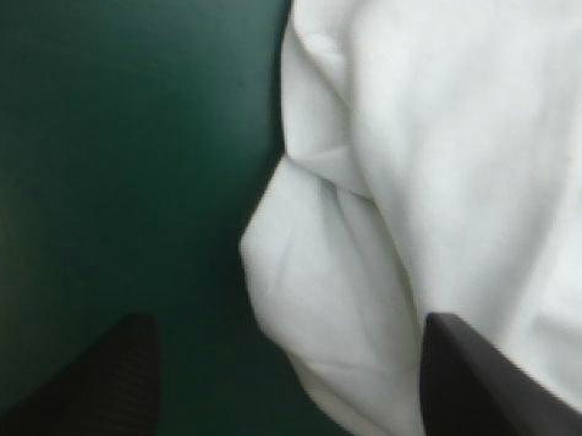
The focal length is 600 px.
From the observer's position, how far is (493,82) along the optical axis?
0.14 meters

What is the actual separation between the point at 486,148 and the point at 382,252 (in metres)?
0.04

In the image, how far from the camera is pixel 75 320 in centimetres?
15.8

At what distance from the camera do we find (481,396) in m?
0.09

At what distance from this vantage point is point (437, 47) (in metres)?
0.14

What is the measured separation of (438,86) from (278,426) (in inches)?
4.11

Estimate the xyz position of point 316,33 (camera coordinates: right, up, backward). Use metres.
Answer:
(0.006, 0.044, -0.142)

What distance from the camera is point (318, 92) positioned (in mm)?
146

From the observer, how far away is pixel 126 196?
0.15 metres

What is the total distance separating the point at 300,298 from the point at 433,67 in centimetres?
6.5

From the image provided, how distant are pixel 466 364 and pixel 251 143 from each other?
0.269ft

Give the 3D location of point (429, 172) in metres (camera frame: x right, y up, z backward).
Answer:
(0.031, 0.010, -0.135)

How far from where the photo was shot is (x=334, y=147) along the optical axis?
14.7cm

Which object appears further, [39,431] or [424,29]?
[424,29]

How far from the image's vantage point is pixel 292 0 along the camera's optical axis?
0.472 ft

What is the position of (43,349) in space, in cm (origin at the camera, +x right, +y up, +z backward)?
(-6.4, -3.4, -15.9)

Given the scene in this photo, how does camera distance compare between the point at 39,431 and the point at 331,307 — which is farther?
the point at 331,307

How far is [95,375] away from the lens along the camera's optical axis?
91 millimetres

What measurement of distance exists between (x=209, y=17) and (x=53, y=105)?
0.04 meters

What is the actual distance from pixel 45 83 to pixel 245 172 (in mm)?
52
